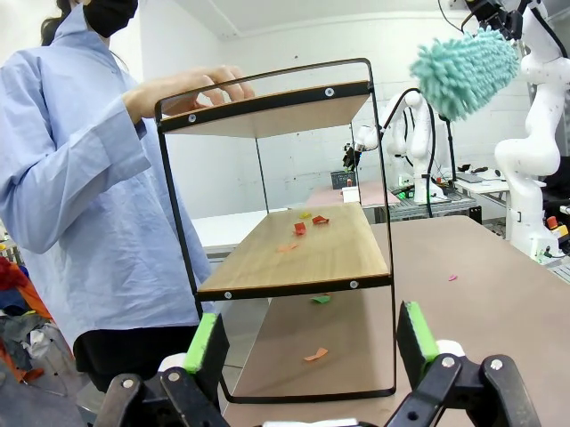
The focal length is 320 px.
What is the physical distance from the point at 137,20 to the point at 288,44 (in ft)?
6.561

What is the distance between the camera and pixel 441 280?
589 mm

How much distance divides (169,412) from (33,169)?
14.80 inches

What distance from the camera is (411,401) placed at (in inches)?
2.85

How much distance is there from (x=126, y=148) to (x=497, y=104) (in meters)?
4.012

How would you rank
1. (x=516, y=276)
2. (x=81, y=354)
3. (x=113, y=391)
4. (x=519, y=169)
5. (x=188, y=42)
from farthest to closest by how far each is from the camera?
1. (x=188, y=42)
2. (x=519, y=169)
3. (x=516, y=276)
4. (x=81, y=354)
5. (x=113, y=391)

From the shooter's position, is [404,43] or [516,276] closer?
[516,276]

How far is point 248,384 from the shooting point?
393mm

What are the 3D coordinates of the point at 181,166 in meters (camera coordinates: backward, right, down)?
(-2.206, -0.742, -0.367)

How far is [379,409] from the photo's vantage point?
31.1 centimetres

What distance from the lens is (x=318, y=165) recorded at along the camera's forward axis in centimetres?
347.9

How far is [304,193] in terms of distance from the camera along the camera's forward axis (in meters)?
3.551

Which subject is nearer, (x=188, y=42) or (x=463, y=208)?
(x=463, y=208)

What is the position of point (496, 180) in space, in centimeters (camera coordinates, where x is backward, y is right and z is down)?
(-195.5, 151.3, -27.2)

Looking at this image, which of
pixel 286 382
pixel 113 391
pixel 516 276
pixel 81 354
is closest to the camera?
pixel 113 391

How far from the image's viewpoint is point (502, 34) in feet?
1.441

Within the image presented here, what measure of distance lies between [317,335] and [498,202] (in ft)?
6.309

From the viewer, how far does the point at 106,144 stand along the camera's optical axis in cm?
33.8

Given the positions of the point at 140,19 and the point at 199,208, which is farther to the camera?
the point at 199,208

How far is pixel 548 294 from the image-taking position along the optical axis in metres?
0.431

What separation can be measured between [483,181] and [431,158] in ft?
1.934

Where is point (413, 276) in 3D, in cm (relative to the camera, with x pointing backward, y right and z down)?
(-63.6, 27.1, 12.2)

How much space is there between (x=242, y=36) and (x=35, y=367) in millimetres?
3735
